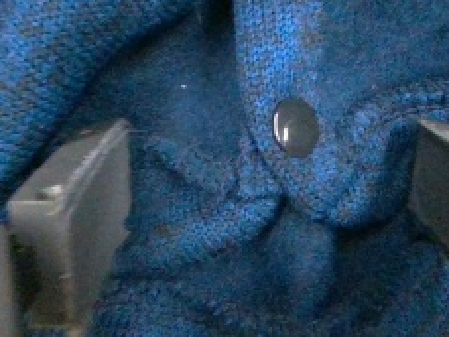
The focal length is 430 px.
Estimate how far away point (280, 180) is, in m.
0.096
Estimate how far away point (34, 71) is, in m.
0.078
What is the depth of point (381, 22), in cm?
9.6
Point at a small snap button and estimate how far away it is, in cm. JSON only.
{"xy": [296, 127], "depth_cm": 9.6}
